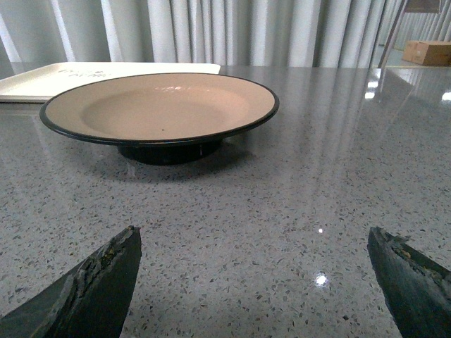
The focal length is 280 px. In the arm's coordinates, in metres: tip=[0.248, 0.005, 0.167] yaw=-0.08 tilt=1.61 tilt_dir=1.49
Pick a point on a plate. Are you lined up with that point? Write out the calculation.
Plate: at (159, 105)
Where the gripper would land if lowered straight down: (246, 330)
Gap right in the picture ≈ -0.088 m
Gap up in the picture ≈ 0.261 m
Picture right, in the arm's axes = (cos(yaw), sin(yaw)) = (cos(-0.08), sin(-0.08)) = (0.997, -0.080)
Picture up, in the arm's axes = (-sin(yaw), cos(yaw)) = (0.080, 0.997)
Move = gap right × picture right + gap up × picture up = -0.088 × (0.997, -0.080) + 0.261 × (0.080, 0.997) = (-0.067, 0.267) m
Goal = tip + move = (0.248, 0.005) + (-0.067, 0.267) = (0.181, 0.272) m
Distance to move = √((-0.067)² + 0.267²) = 0.275 m
Lined up (within 0.02 m)? 0.275 ≥ 0.02, so no
